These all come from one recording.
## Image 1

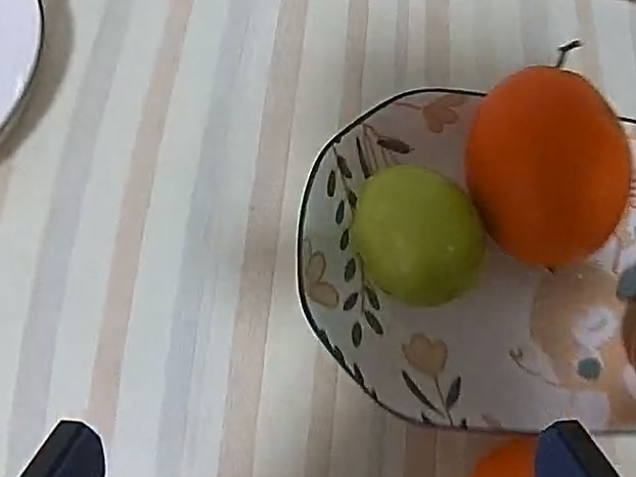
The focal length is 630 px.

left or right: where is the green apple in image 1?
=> Right.
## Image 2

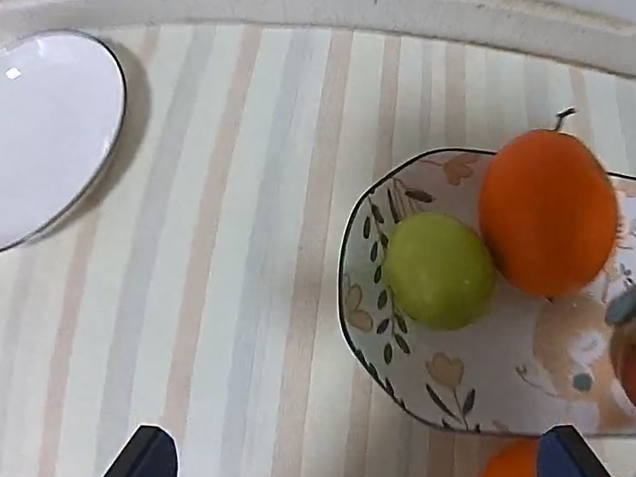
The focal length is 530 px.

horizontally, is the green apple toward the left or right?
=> Right.
